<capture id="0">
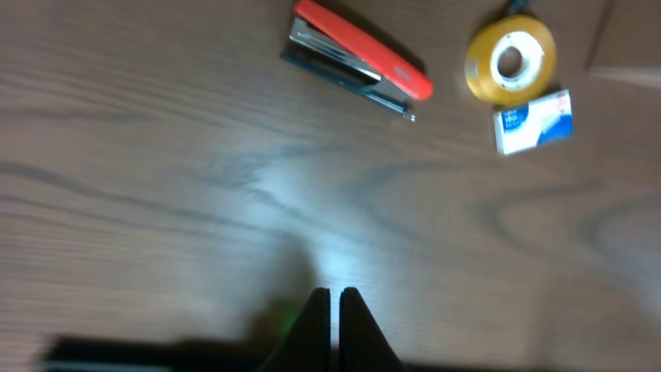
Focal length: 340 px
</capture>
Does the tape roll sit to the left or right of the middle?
right
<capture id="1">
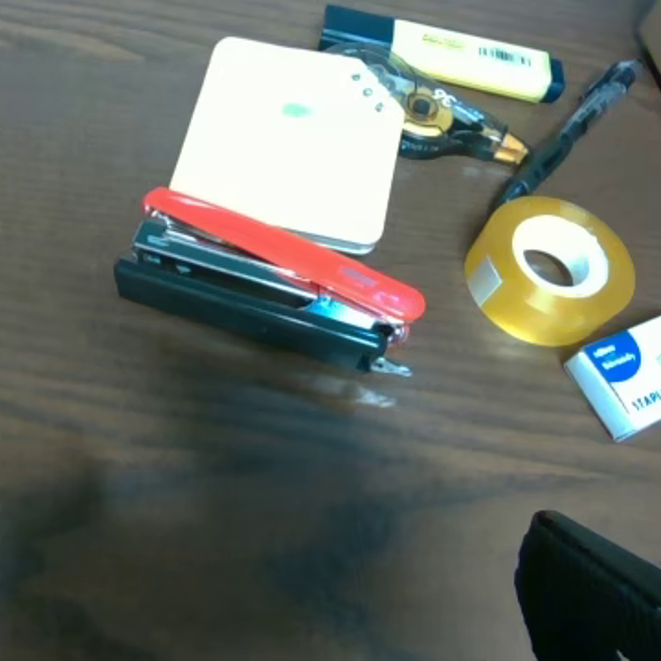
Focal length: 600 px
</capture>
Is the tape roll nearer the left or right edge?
right
